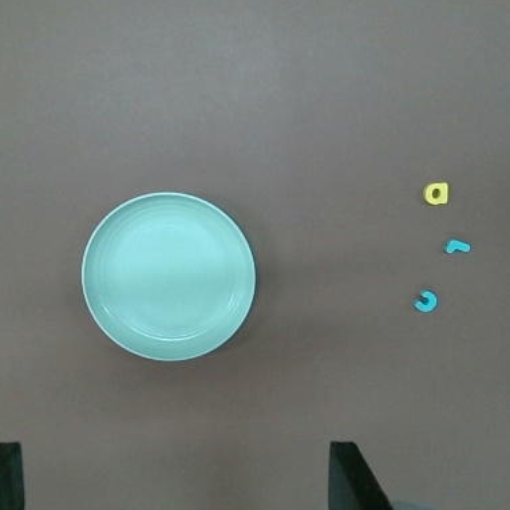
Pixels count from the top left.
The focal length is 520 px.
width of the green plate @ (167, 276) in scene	20.0 centimetres
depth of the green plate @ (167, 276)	61.2 centimetres
